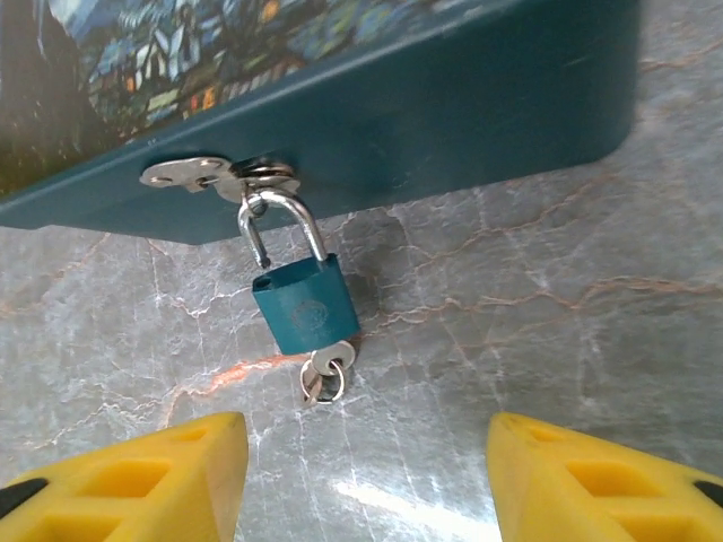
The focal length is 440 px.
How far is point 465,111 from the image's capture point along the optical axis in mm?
79

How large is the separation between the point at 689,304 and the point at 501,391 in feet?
0.160

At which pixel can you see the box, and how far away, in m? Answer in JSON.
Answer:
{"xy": [475, 124], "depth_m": 0.084}

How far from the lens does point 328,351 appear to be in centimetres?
13.9

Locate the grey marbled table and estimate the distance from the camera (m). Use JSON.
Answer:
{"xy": [542, 328], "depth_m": 0.114}

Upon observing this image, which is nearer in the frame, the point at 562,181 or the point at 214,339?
the point at 562,181

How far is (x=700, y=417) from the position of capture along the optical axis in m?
0.096

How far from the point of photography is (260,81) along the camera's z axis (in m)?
0.068

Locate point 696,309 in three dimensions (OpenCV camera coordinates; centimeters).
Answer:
(7.4, 1.0, 9.8)

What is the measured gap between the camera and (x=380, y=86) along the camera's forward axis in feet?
0.222

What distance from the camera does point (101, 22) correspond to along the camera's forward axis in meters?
0.093

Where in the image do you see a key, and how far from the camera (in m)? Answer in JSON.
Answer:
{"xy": [325, 365], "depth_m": 0.141}

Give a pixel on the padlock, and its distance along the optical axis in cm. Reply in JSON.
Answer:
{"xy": [305, 307], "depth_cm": 11.9}

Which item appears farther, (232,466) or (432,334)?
(432,334)

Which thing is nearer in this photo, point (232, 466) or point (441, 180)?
point (232, 466)

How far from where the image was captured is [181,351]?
0.184 meters

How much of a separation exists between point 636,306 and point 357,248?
0.262 ft

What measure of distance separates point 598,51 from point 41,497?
101mm

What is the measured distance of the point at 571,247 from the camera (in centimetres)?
11.2

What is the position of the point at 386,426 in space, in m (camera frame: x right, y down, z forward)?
(0.006, 0.048, 0.134)

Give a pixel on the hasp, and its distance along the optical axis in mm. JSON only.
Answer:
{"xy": [209, 173], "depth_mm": 94}

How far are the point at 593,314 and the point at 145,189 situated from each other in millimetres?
113
